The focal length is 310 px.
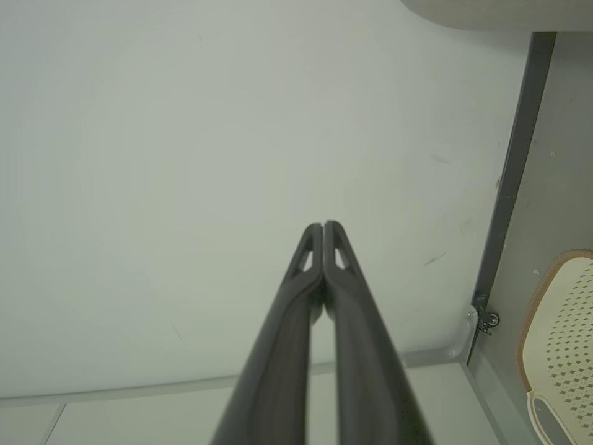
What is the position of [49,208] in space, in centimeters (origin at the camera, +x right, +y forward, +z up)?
(-46.1, 58.0, 2.6)

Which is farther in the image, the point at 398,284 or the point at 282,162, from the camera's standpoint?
the point at 398,284

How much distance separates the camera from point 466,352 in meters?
0.815

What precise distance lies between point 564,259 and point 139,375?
1000 millimetres

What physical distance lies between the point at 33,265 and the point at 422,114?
2.719 ft

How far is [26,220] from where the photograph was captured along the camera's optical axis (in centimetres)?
59.0

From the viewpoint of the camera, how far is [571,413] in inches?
16.63

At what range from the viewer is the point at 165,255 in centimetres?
66.1

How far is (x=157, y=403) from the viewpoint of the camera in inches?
32.87

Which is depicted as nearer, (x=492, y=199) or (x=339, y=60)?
(x=339, y=60)

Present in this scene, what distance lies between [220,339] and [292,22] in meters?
0.728

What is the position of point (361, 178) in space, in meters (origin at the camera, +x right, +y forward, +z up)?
(0.127, 0.598, 0.087)

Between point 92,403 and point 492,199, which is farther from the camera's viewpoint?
point 92,403

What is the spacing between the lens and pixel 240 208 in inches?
24.34

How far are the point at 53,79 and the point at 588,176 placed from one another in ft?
2.815

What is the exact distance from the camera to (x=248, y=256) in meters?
0.682

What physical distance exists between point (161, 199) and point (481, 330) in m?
0.836

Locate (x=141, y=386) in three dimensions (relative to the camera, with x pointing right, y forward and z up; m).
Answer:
(-0.444, 0.890, -0.471)

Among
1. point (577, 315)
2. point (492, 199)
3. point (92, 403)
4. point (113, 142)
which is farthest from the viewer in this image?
point (92, 403)

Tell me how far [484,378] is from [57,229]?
1.068m

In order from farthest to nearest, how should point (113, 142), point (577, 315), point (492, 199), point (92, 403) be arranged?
1. point (92, 403)
2. point (492, 199)
3. point (113, 142)
4. point (577, 315)

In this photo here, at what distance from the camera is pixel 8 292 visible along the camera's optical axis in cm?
67.4

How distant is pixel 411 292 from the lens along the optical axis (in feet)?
2.551
